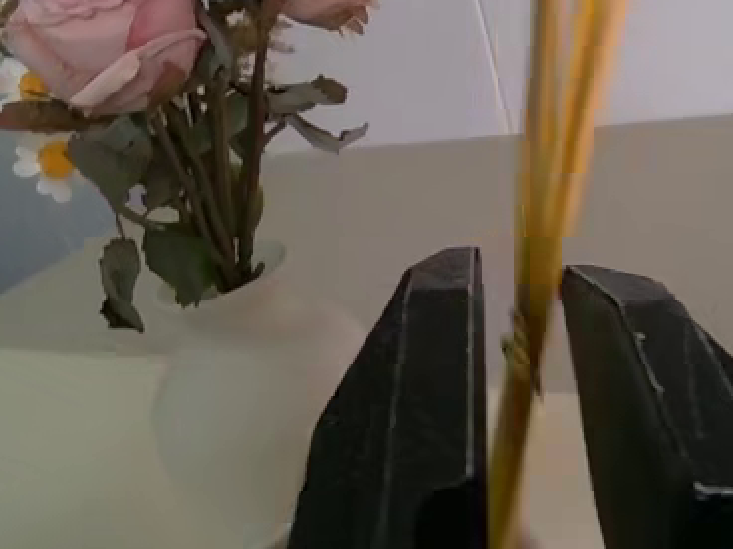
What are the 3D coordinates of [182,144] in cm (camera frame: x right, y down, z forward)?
(-5.3, -3.8, 23.3)

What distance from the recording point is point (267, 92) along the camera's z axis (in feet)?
0.817

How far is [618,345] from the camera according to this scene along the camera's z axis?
0.074 m

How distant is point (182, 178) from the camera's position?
9.22 inches

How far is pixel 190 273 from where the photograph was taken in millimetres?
253

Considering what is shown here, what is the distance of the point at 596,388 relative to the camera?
0.269 feet

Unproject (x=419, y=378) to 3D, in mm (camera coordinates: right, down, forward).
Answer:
(5, 9, 69)

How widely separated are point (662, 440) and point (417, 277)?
0.109 ft

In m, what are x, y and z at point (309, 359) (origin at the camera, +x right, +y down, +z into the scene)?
(-0.018, 0.027, 0.264)

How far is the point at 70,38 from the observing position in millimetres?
168

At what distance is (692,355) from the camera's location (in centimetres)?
7.1

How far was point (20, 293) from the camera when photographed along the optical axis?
2.607 feet

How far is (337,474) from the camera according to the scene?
64mm
